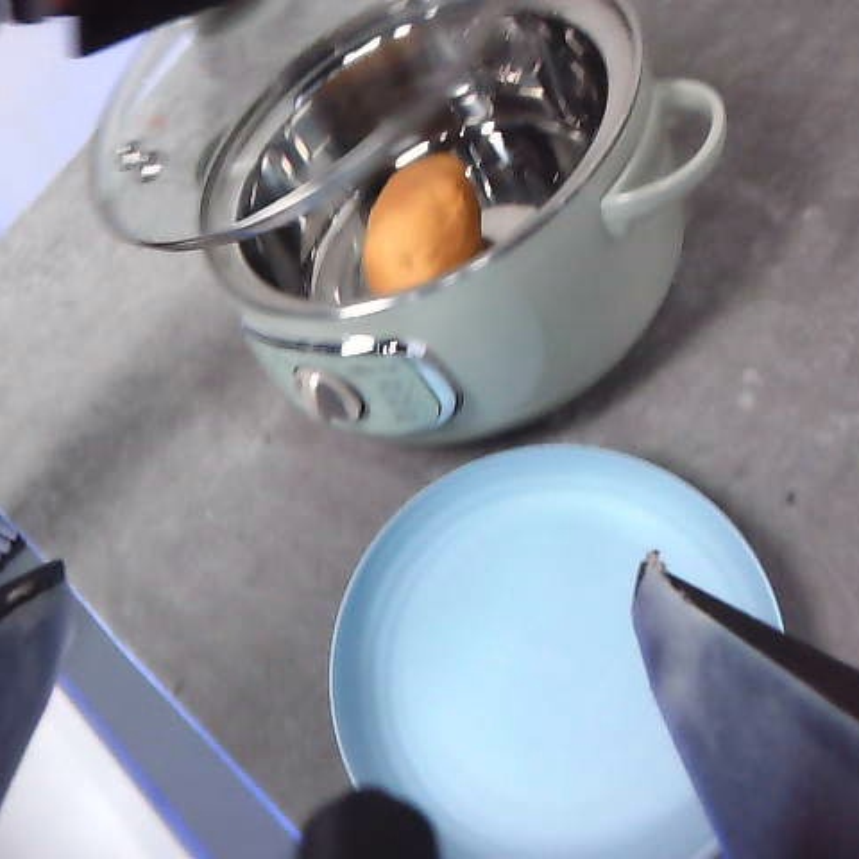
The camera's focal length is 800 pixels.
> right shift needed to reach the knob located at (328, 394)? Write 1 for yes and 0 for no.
0
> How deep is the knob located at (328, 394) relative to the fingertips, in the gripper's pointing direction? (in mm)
263 mm
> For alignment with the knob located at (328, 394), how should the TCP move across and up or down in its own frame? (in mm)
Left 13 mm, then down 57 mm
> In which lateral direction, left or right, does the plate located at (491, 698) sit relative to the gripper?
Right
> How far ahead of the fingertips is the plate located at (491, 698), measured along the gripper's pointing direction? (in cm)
18.7 cm
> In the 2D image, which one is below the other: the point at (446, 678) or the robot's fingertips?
The point at (446, 678)
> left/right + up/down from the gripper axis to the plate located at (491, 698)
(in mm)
Right 63 mm, then down 180 mm
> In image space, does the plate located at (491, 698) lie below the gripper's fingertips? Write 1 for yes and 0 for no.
1
